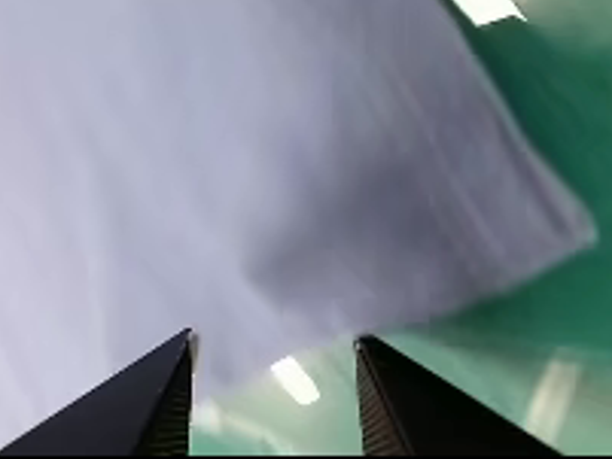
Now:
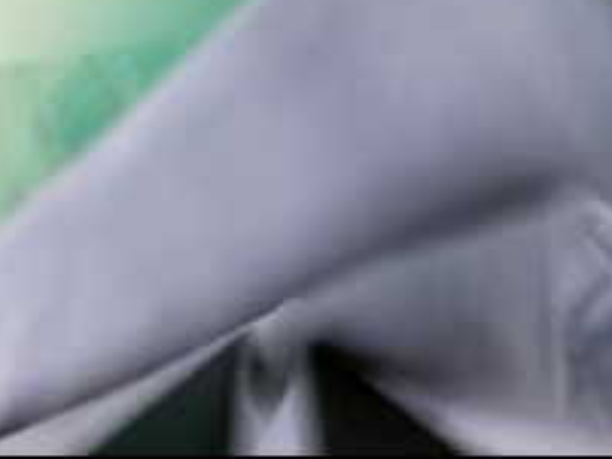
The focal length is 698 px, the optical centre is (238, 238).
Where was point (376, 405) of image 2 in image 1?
on the gripper
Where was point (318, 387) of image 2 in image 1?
on the gripper
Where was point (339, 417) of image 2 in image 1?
on the gripper
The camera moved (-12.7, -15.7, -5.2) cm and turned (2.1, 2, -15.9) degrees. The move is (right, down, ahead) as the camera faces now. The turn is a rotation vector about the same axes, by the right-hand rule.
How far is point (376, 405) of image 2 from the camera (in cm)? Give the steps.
Same point in image 1: it moves with the camera, so can't triangulate
Estimated depth ≈ 14.4 cm
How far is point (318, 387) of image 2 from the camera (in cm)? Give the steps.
Same point in image 1: it moves with the camera, so can't triangulate
Estimated depth ≈ 15.6 cm
